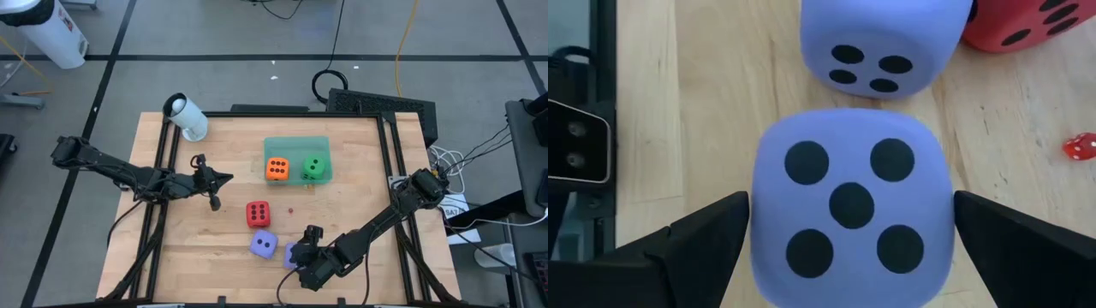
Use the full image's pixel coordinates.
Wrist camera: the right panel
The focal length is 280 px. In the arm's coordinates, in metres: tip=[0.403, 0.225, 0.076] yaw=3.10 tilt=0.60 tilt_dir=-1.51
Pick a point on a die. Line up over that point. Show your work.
Die: pixel (762, 213)
Going straight down, the gripper lands at: (850, 204)
Gap right in the image ≈ -0.033 m
Gap up in the image ≈ -0.003 m
Image right, in the arm's axes = (cos(yaw), sin(yaw)) = (cos(3.10), sin(3.10)) = (-0.999, 0.042)
Image up, in the arm's axes = (-sin(yaw), cos(yaw)) = (-0.042, -0.999)
Move = gap right × image right + gap up × image up = -0.033 × (-0.999, 0.042) + (-0.003) × (-0.042, -0.999) = (0.033, 0.002) m
New position = tip + move = (0.403, 0.225) + (0.033, 0.002) = (0.436, 0.227) m
Distance to move = √(0.033² + 0.002²) = 0.033 m
Lined up already (within 0.02 m)? 0.033 ≥ 0.02, so no
